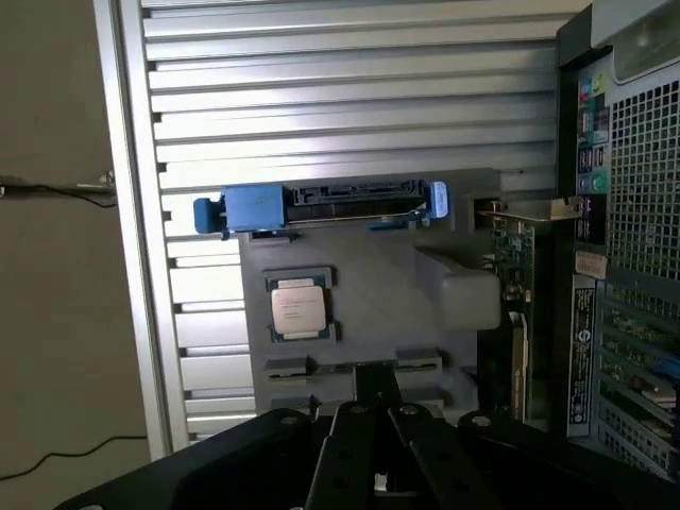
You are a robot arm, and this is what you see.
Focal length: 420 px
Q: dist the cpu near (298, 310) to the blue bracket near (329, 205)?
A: Roughly 15.9 centimeters.
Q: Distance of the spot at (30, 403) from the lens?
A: Roughly 123.3 centimeters.
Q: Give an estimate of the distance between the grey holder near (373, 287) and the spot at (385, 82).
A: Roughly 16.5 centimeters.
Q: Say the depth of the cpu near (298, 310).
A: Roughly 33.4 centimeters.
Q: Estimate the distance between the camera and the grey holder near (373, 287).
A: Roughly 34.6 centimeters.
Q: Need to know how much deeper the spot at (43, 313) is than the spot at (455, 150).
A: Roughly 85.3 centimeters.
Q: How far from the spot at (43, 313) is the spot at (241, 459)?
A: Roughly 138.8 centimeters.
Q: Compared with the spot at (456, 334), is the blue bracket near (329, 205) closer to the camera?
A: Yes.
